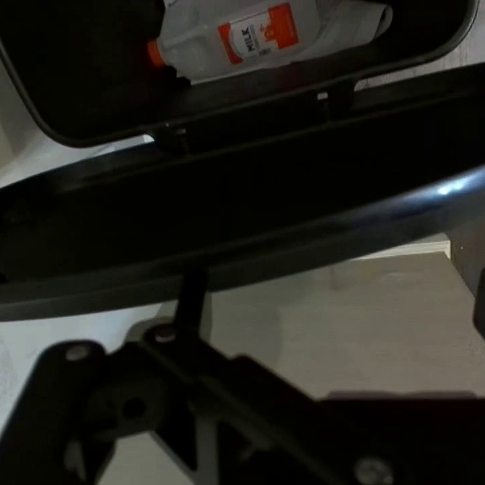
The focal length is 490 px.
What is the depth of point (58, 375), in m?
0.099
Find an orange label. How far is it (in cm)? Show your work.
Location: (259, 34)
Edges: (224, 47), (294, 22)
Span in pixels = sqrt((294 - 224)**2 + (47 - 22)**2) = 74 px
True span ~ 10.3 cm
Distance from the camera = focal length * true span / span in pixels = 490 * 10.3 / 74 = 68.2 cm
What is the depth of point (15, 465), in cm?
7.8
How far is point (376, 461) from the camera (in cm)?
7.1
